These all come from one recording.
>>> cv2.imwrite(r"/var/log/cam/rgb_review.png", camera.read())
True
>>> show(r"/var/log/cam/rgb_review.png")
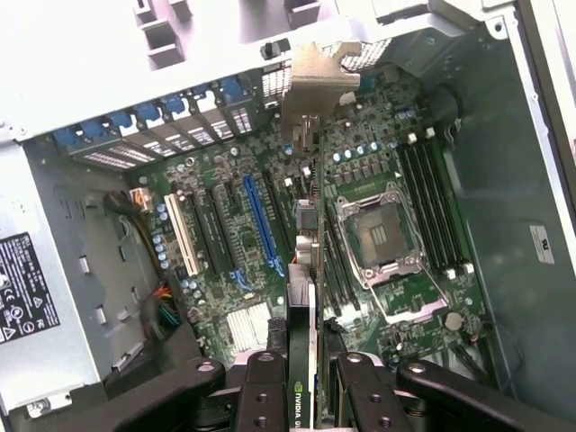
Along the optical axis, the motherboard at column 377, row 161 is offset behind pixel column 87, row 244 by eleven centimetres.
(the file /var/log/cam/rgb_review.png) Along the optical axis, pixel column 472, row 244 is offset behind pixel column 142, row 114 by twelve centimetres.
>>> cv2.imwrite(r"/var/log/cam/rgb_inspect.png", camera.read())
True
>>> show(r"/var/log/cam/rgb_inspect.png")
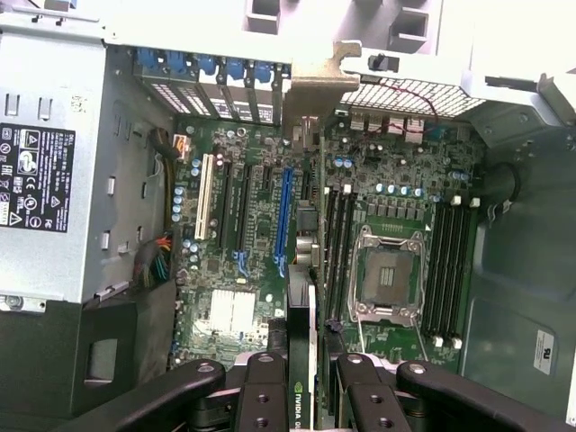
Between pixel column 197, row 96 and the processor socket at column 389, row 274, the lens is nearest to pixel column 197, row 96.
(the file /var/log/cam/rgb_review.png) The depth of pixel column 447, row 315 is thirty-eight centimetres.
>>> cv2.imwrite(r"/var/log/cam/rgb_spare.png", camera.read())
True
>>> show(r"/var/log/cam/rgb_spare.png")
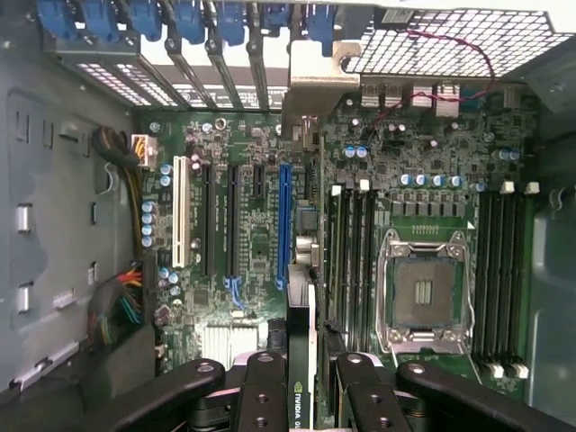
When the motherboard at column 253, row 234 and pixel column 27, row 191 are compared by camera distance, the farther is the motherboard at column 253, row 234.
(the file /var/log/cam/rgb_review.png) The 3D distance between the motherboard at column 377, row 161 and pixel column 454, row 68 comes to eleven centimetres.
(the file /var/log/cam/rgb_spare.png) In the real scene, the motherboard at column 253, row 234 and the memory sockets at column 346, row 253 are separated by eight centimetres, point to point.
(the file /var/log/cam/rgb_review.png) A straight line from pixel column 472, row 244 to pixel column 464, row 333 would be ten centimetres long.
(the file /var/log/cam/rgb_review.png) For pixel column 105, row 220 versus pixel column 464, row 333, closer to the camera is pixel column 105, row 220.
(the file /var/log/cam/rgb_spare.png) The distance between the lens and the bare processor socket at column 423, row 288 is twenty-nine centimetres.
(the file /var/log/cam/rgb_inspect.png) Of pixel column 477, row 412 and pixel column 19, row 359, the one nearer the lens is pixel column 477, row 412.
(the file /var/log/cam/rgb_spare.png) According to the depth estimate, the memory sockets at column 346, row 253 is twenty-nine centimetres from the camera.
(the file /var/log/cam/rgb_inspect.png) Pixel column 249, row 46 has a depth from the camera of twenty-two centimetres.
